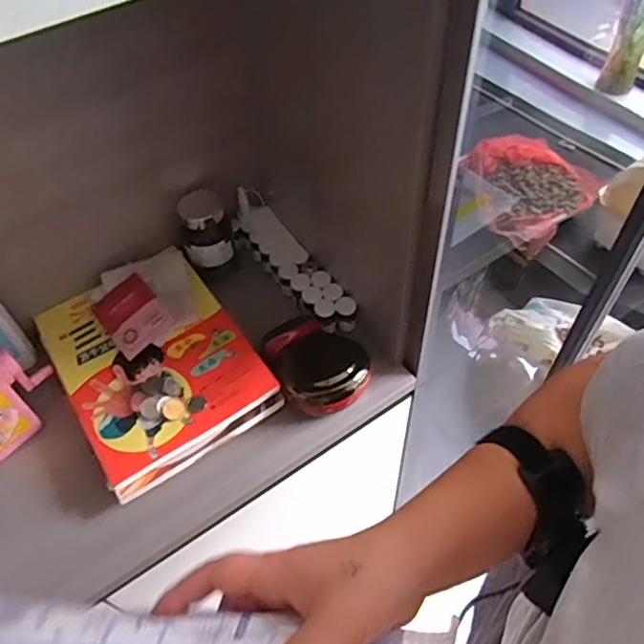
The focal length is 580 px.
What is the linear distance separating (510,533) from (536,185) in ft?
4.719

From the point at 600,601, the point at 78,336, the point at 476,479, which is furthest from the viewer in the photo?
the point at 78,336

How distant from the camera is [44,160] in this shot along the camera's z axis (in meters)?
0.566

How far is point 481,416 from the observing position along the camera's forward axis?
1.725m

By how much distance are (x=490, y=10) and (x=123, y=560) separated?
236.2cm

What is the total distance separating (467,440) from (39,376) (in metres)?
1.435

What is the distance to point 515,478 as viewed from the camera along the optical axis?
1.121 feet

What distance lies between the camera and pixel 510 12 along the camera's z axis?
2.197 metres

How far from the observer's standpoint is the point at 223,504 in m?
0.540

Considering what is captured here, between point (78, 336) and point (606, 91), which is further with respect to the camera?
point (606, 91)

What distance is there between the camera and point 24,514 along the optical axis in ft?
1.692

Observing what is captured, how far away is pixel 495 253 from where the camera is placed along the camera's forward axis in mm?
1528

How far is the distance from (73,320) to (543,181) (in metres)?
1.381

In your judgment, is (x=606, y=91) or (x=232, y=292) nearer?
(x=232, y=292)

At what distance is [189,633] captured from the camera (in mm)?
292

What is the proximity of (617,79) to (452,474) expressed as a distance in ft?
7.154

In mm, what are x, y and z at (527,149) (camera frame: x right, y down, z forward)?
(566, -474, 1595)

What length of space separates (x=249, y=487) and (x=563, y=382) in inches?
12.12

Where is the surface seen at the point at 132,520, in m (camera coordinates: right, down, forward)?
(-0.170, 0.178, 0.520)

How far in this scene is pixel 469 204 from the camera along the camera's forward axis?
150.2cm

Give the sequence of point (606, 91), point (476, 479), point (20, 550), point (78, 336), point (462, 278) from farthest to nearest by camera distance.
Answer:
1. point (606, 91)
2. point (462, 278)
3. point (78, 336)
4. point (20, 550)
5. point (476, 479)

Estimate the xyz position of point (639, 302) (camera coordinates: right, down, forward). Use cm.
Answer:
(76.0, -4.7, 138.7)

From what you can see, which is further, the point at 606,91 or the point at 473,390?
the point at 606,91
